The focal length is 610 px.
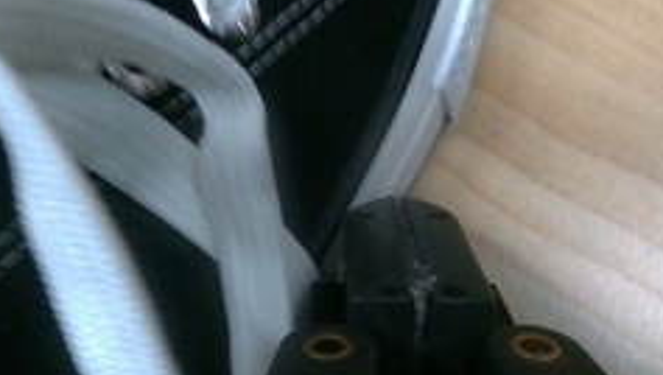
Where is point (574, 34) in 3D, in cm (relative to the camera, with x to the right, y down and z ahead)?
(5.6, -3.5, 14.1)

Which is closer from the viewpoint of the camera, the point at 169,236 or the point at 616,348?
the point at 169,236

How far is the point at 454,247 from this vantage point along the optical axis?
88 mm

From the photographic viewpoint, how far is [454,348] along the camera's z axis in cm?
7.7

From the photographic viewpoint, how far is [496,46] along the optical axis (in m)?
0.141

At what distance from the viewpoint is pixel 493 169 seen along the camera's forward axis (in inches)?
5.17

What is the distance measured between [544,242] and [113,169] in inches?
3.36

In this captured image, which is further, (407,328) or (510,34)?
(510,34)

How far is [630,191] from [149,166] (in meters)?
0.097

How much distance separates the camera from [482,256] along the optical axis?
0.410 ft

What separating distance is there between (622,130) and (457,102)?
3.7cm

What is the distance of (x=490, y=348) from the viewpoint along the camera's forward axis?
2.83 inches

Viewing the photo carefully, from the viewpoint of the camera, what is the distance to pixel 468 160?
0.132 m

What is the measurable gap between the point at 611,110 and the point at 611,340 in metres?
0.050

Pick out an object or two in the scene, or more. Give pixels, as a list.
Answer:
- white lace (90, 236)

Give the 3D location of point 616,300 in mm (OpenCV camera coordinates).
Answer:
(57, 23, 120)

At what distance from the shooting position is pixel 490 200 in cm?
12.9
